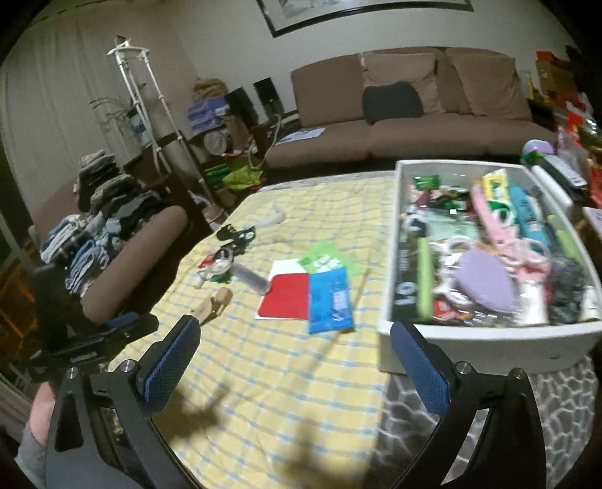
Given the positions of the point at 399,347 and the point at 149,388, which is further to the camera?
the point at 399,347

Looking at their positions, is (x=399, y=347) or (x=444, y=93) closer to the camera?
(x=399, y=347)

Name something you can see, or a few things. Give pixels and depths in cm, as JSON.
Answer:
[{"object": "red card", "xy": [287, 296], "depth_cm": 38.8}, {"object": "yellow checked cloth", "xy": [270, 375], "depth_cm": 28.3}, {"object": "green packet", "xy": [324, 261], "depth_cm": 42.0}, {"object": "white box", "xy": [485, 338], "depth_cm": 13.5}, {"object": "blue packet", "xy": [331, 301], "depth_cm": 34.1}, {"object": "brown sofa", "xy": [432, 135], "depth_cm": 85.7}]

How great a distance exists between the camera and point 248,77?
1.608m

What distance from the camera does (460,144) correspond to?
31.18 inches

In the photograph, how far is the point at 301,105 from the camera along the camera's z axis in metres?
1.536

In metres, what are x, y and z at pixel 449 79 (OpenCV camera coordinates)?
(1.004, -1.107, 0.939)

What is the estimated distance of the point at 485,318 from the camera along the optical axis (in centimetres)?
16.7

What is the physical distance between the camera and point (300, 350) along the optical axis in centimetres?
30.2

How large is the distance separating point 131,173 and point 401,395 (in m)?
1.799

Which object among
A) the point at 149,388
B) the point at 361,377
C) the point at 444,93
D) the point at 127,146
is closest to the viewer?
the point at 149,388

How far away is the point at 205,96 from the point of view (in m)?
1.644

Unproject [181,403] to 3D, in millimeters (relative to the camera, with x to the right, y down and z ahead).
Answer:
(-179, 241, 274)

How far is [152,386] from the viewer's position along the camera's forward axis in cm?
6.2

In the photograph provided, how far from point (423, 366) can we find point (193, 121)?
2303mm

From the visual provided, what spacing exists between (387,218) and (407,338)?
16.03 inches

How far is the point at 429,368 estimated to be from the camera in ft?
0.229

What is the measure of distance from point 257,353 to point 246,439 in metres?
0.136
